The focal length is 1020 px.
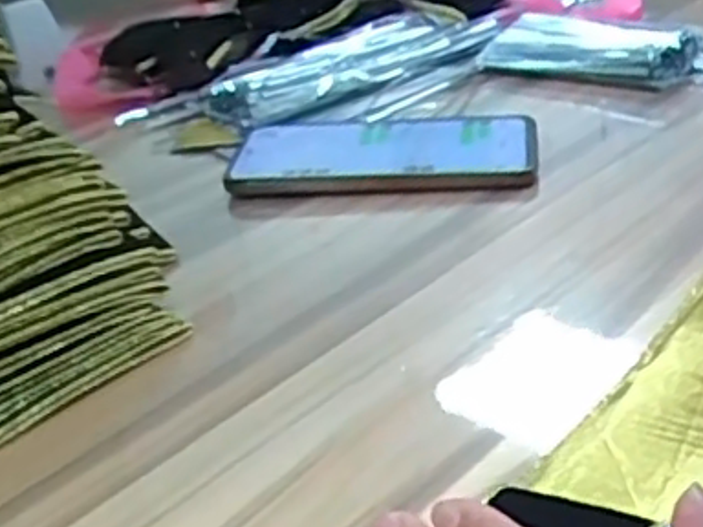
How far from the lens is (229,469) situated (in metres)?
0.358

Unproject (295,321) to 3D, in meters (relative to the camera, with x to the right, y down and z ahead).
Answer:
(-0.024, 0.025, 0.441)

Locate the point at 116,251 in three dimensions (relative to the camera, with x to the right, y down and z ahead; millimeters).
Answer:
(-100, -5, 449)

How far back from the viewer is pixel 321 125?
622 mm

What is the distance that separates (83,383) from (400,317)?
5.09 inches

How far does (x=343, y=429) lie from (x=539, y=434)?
0.231ft

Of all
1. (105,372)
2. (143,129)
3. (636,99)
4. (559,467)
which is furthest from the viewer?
(143,129)

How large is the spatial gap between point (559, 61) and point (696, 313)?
308 mm

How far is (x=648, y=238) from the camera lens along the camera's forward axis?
466mm

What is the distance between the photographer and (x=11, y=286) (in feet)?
1.366

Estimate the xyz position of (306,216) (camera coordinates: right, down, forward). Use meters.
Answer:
(-0.023, -0.025, 0.545)

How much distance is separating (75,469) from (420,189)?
239 millimetres

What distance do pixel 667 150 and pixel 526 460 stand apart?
0.265 m

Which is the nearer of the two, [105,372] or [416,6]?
[105,372]

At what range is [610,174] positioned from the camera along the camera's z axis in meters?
0.532

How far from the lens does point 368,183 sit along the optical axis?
0.539 m

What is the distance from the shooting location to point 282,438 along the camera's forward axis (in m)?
0.368

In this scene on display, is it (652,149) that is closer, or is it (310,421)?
(310,421)

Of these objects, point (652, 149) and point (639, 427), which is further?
point (652, 149)

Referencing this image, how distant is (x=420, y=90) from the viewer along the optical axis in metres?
0.672

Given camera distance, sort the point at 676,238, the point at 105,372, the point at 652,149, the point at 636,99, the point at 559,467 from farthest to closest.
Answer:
the point at 636,99, the point at 652,149, the point at 676,238, the point at 105,372, the point at 559,467

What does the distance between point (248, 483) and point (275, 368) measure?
69mm

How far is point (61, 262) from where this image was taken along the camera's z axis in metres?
0.432
